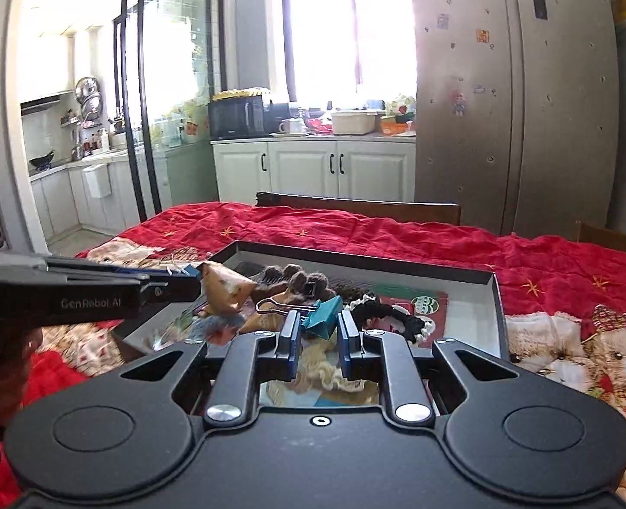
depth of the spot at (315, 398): 8.9 in
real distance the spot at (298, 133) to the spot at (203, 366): 73.7 in
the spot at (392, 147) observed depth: 62.7 in
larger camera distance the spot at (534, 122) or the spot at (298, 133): the spot at (298, 133)
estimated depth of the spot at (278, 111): 76.6 in
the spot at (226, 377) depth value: 2.7 in
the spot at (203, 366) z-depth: 3.2 in
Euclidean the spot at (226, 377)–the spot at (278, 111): 83.3 in
